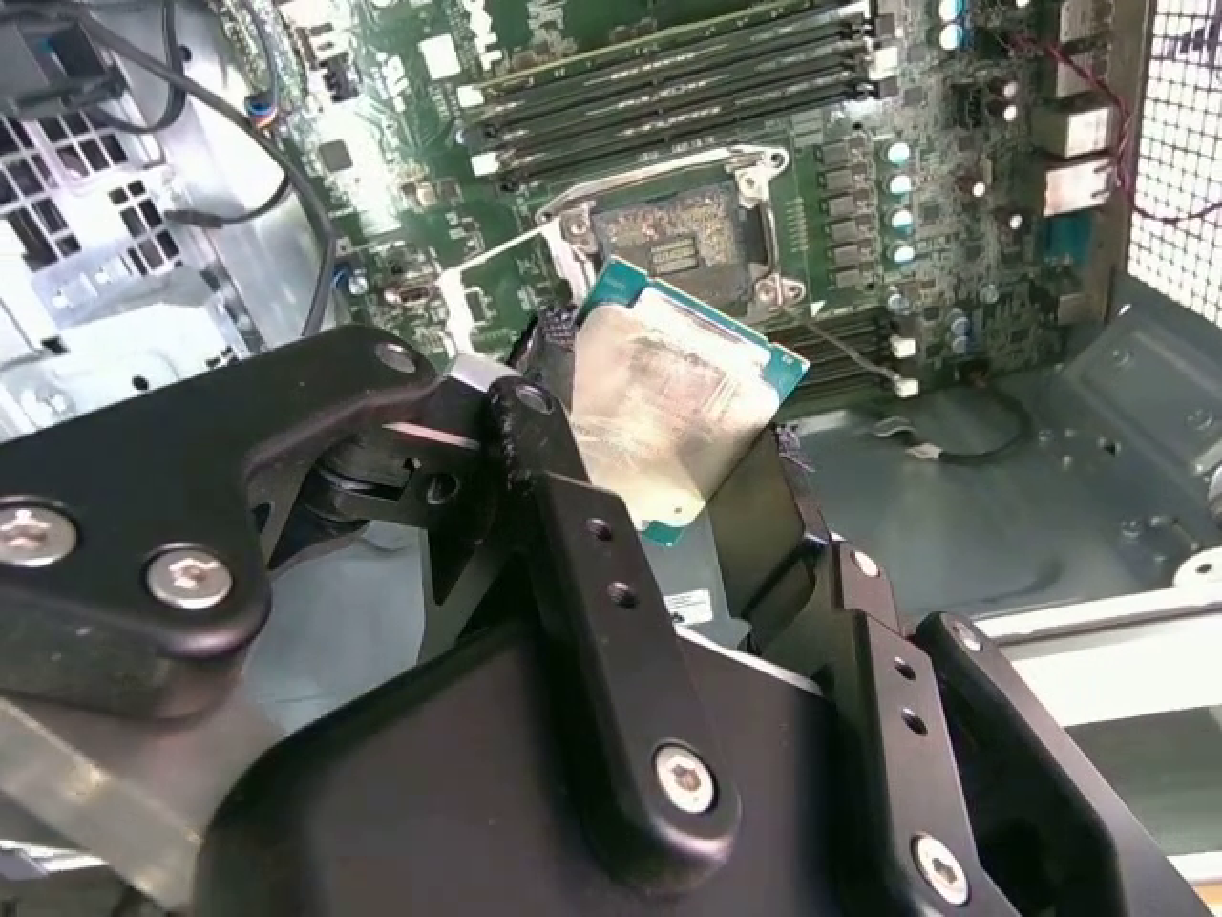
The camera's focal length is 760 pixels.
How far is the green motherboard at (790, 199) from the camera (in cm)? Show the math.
Real size ≈ 29.7 cm
Endpoints: (327, 199), (1100, 199)
Size in pixels = 1100 - 327 = 773 px
Depth = focal length * real size / size in pixels = 760 * 29.7 / 773 = 29.2 cm
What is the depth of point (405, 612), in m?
0.31
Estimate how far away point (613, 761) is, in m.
0.06
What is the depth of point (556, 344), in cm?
13.6
